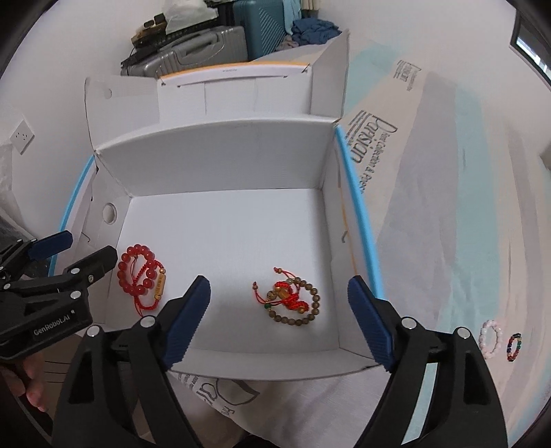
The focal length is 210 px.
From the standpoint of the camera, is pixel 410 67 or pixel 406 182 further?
pixel 410 67

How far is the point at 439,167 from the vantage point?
1.170 ft

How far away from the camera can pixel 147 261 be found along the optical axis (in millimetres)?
249

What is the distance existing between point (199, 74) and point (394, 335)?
19.78 inches

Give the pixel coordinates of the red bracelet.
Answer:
(143, 272)

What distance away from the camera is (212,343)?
0.695 ft

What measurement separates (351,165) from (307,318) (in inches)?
6.68

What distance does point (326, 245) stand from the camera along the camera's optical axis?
0.881 feet

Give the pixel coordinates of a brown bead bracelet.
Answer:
[294,299]

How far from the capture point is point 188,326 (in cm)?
8.0

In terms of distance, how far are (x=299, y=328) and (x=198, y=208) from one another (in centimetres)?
21.4

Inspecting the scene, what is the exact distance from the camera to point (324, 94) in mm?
280

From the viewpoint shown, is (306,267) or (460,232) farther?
(460,232)

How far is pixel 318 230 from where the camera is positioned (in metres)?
0.279

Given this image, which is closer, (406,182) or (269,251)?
(269,251)

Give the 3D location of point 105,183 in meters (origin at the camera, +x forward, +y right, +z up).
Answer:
(0.236, -0.267, 0.062)

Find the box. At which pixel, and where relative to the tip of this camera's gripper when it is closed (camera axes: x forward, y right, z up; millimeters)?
[220,155], offset (119, -77, 123)

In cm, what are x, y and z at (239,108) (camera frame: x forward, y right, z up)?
(39.4, -8.7, 24.5)

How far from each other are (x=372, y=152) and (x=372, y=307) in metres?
0.357

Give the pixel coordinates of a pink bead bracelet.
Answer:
(490,337)

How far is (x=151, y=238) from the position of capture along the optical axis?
10.73 inches
